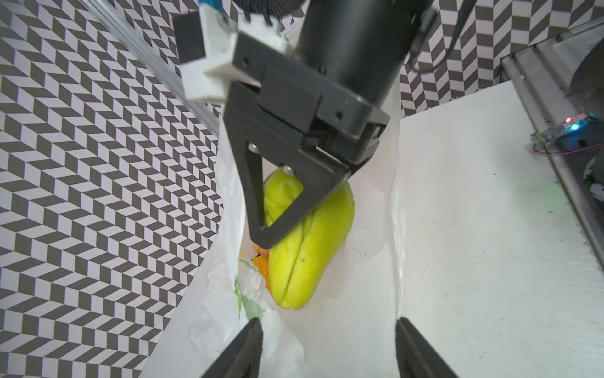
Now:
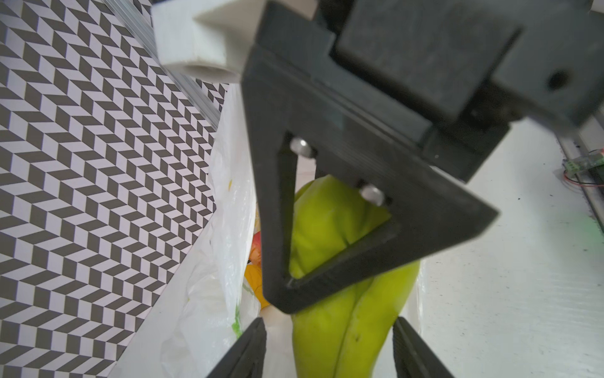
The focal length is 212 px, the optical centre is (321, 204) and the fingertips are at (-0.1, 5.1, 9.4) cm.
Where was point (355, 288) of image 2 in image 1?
[302, 230]
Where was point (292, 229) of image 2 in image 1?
[263, 197]
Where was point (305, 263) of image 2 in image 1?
[272, 216]
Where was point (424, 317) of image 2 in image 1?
[405, 280]
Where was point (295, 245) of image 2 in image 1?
[266, 206]
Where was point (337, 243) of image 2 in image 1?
[288, 201]
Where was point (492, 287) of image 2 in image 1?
[470, 253]
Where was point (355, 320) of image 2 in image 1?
[302, 249]
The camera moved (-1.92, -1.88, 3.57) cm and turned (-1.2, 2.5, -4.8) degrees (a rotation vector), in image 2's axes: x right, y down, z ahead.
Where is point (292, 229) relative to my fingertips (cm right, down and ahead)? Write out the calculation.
Match in image 1: (263, 197)
Lens distortion: small
Corrected for the turn = (263, 197) rotated by (1.2, -2.5, 4.8) degrees = (254, 187)
Parallax in y = 187 - 229 = -42 px
Pixels from centre = 187 - 204 = -17 px
Depth = (focal length * move down - pixels from centre * move ahead) / parallax = (212 * (-1.88) - (-17) * 3.57) / (-42) = (-398.56 - (-60.69)) / (-42) = -337.87 / (-42) = 8.0 cm
Right of the camera = (x - centre x) * depth / focal length = (292 - 321) * 8.0 / 212 = -1.1 cm
Down from the camera = (y - centre y) * depth / focal length = (229 - 204) * 8.0 / 212 = 0.9 cm
Offset = (right, down, depth) - fingertips = (-1.1, 0.9, 8.0) - (-0.1, 5.1, 9.4) = (-1.0, -4.2, -1.4) cm
Between the fingers? no
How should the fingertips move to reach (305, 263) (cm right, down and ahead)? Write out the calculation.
Match in image 1: (272, 216)
Lens distortion: small
Corrected for the turn = (272, 216) rotated by (1.2, -2.5, 4.8) degrees = (262, 207)
Parallax in y = 207 - 263 = -56 px
Pixels from centre = 207 - 204 = 3 px
Depth = (focal length * move down - pixels from centre * move ahead) / parallax = (212 * (-1.88) - 3 * 3.57) / (-56) = (-398.56 - 10.71) / (-56) = -409.27 / (-56) = 7.3 cm
Right of the camera = (x - centre x) * depth / focal length = (305 - 321) * 7.3 / 212 = -0.6 cm
Down from the camera = (y - centre y) * depth / focal length = (263 - 204) * 7.3 / 212 = 2.0 cm
Offset = (right, down, depth) - fingertips = (-0.6, 2.0, 7.3) - (-0.1, 5.1, 9.4) = (-0.5, -3.1, -2.1) cm
Between the fingers? no
